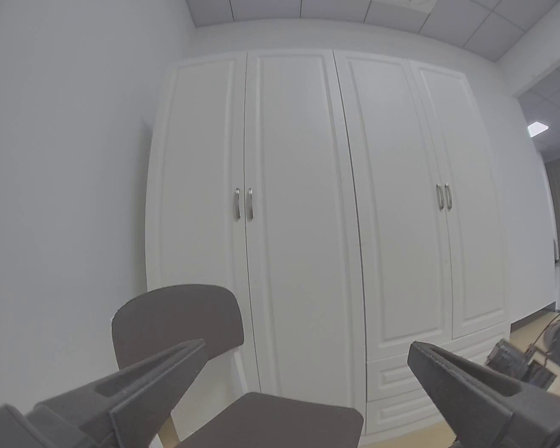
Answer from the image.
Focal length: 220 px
In the depth comparison of pixel <395, 328> and pixel <365, 92>, the closer one is pixel <395, 328>.
In the depth comparison of pixel <288, 290> and pixel <309, 81>, the closer one is pixel <288, 290>.
By my estimate, pixel <288, 119> is 81.8 cm from the camera.
The camera is separated from pixel <501, 237> by 71.7 cm.
Pixel <480, 308> appears at a camera distance of 67.7 cm.
The distance separating pixel <288, 290> and pixel <309, 81> is roughly 85.1 cm.
